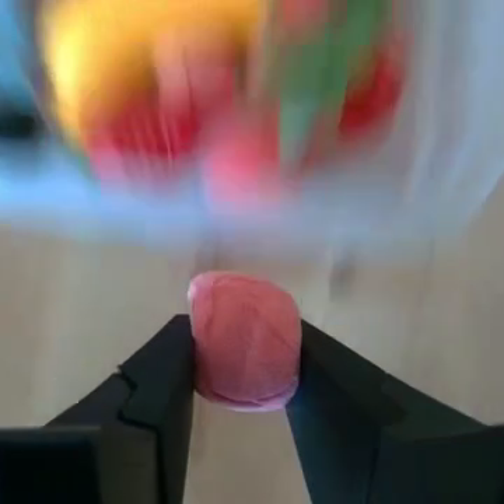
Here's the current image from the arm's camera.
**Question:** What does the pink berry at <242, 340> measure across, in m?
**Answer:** 0.021 m.

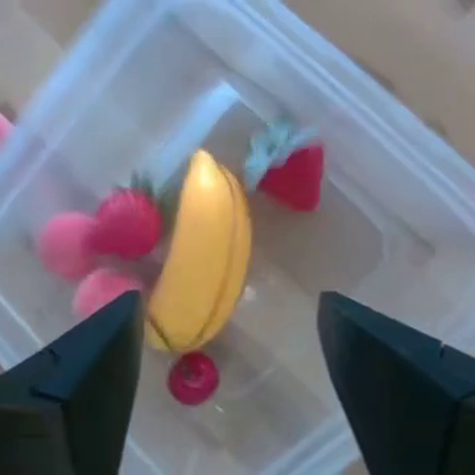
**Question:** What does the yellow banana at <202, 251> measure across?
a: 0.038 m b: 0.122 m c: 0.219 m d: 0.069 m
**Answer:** a

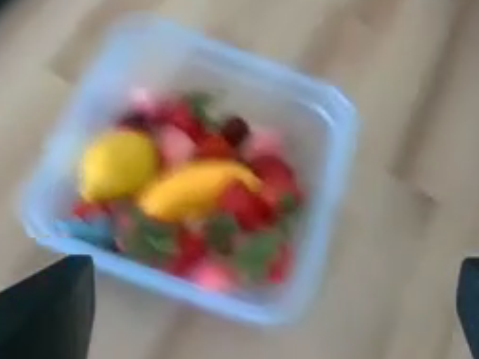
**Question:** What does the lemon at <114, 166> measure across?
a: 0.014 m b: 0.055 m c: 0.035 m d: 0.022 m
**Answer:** b

